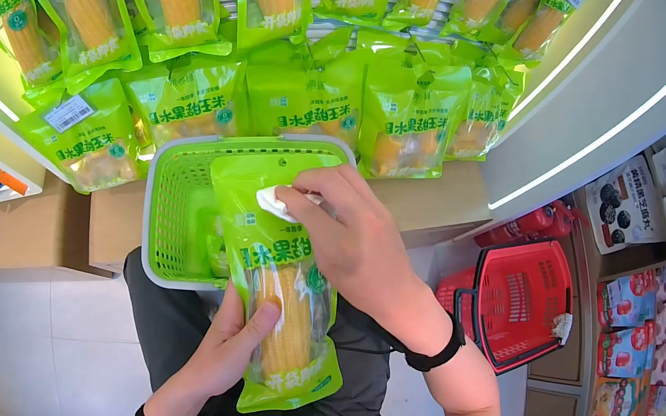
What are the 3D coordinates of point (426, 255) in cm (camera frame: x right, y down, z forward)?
(39.2, 18.7, 126.5)

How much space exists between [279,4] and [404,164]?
427mm

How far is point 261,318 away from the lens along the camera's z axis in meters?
0.26

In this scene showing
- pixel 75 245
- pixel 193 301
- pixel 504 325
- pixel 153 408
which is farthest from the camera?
pixel 504 325

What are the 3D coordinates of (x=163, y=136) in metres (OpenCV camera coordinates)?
(-0.332, -0.150, 0.556)

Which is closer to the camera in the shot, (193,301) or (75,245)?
(193,301)

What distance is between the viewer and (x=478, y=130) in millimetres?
711

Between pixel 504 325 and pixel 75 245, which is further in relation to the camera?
pixel 504 325

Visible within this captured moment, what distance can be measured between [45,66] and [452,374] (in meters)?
0.69

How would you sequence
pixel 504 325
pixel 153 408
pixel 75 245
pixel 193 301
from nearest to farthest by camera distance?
pixel 153 408 < pixel 193 301 < pixel 75 245 < pixel 504 325

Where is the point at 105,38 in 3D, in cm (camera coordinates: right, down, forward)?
(-28.4, -23.8, 29.4)

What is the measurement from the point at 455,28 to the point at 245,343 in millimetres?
624

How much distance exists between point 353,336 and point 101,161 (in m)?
0.57

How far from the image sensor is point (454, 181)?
87.4 centimetres

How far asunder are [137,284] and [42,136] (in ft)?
1.15

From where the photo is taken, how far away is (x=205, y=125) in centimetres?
55.2

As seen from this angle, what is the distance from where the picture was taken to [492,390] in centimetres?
29.8

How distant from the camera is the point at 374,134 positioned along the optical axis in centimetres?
61.0

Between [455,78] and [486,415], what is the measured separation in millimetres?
551

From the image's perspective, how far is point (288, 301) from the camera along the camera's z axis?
0.900 feet

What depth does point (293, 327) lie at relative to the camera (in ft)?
0.91

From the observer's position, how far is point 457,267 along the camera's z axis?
1.38 m
